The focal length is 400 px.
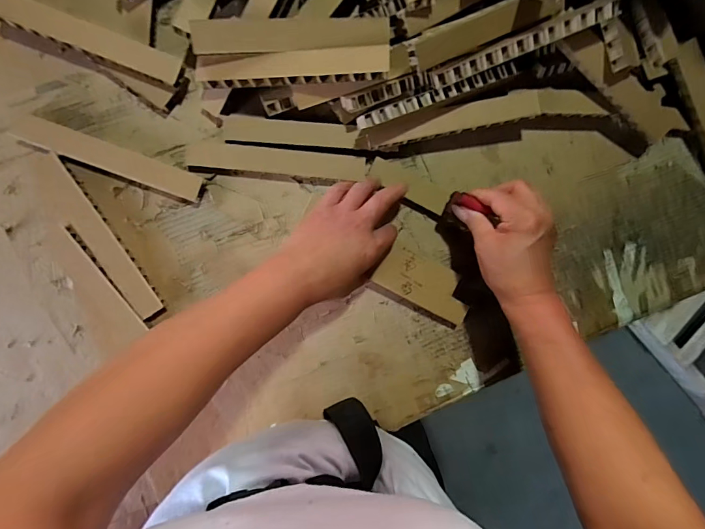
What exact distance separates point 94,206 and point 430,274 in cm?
38.9

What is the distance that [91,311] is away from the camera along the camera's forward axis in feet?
1.449

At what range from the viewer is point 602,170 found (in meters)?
0.517

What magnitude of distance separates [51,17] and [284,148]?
271 mm

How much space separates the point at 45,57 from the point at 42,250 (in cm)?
21.6

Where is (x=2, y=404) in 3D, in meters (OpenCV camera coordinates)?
(-0.384, 0.154, 0.438)

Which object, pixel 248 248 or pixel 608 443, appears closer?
pixel 608 443

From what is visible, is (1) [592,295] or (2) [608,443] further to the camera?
(1) [592,295]

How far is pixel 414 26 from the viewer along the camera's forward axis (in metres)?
0.420

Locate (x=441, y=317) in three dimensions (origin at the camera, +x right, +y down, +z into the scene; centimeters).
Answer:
(10.8, 6.4, 48.4)

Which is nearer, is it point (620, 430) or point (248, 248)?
point (620, 430)

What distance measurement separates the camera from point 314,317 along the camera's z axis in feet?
1.571

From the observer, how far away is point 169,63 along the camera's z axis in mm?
443

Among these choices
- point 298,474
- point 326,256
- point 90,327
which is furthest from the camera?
point 90,327

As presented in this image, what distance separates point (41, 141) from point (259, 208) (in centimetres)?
24.4

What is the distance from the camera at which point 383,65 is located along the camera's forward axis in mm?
400

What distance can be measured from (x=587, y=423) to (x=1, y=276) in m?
0.602

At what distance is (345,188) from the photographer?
1.374 ft

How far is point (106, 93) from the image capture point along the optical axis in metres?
0.450

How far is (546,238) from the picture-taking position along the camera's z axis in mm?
387

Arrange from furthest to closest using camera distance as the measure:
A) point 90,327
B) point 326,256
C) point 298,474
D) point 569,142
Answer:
point 569,142 → point 90,327 → point 326,256 → point 298,474

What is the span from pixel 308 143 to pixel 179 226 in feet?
0.583

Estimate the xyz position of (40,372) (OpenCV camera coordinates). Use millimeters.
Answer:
(-347, 121, 444)
